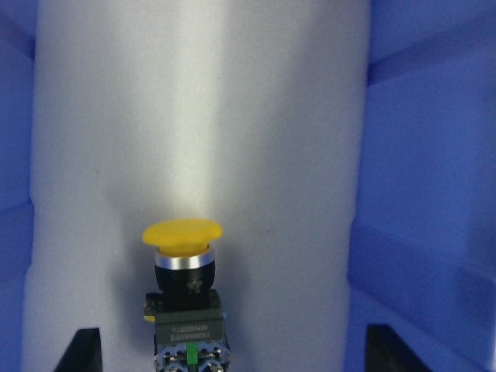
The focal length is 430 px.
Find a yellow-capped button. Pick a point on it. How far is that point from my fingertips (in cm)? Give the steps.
Where the fingertips would meet: at (230, 336), depth ≈ 16.0 cm
Yellow-capped button: at (185, 237), depth ≈ 20.7 cm
Ahead = object depth - fingertip depth = 20.7 - 16.0 = 4.7 cm
Right of the fingertips ≈ -1.8 cm
Down from the fingertips ≈ -3.0 cm
Distance = √(ahead² + right² + down²) = √(4.7² + (-1.8)² + (-3.0)²) = 5.9 cm
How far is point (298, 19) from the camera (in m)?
0.230
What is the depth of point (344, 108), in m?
0.233
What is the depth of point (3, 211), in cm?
18.8
